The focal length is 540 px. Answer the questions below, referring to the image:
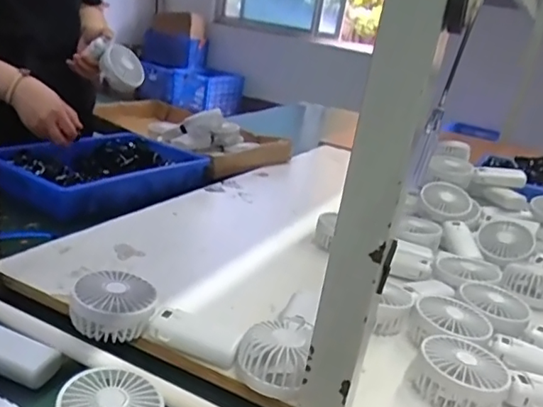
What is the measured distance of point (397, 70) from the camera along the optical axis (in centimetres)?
68.2

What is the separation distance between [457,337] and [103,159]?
0.775 m

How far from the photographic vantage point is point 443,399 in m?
0.517

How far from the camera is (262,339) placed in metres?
0.517

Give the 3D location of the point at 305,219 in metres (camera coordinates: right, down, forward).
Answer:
(0.059, 0.028, 0.954)

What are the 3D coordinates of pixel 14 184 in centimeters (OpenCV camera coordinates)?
(-41.9, -3.1, 87.9)

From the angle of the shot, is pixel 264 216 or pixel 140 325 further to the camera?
pixel 264 216

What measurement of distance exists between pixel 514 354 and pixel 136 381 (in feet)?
1.302

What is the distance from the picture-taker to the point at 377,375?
0.572 metres

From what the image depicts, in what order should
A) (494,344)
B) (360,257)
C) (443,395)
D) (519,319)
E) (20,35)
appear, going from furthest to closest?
(20,35) > (519,319) > (494,344) > (443,395) > (360,257)

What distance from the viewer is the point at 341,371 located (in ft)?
1.376

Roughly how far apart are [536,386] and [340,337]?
248 millimetres

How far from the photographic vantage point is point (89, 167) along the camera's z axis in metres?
1.058

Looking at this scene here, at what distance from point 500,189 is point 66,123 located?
2.615 feet

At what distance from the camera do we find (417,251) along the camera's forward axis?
81.8 centimetres

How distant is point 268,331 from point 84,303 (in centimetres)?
18.2

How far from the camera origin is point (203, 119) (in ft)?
3.892

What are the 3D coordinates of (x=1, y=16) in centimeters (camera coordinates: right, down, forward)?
(-48.4, -33.5, 97.7)

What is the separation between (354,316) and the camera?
1.310 feet

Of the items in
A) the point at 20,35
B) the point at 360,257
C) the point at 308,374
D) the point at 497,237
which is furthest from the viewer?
the point at 20,35

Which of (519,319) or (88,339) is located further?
(519,319)

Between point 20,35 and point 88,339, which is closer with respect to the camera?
point 88,339
